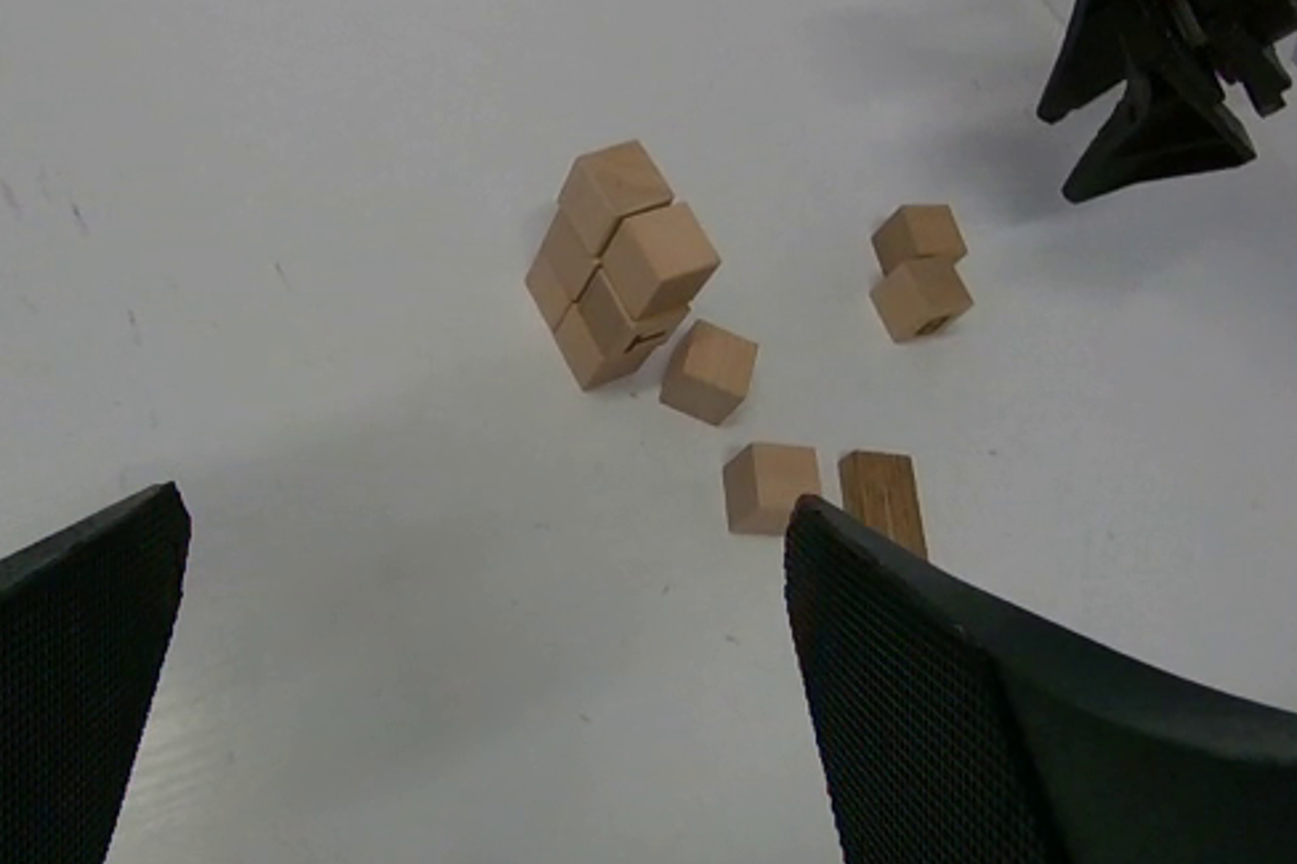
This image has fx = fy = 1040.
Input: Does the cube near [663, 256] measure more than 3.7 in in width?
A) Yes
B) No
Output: B) No
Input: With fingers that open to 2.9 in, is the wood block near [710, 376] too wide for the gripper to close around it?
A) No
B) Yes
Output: A) No
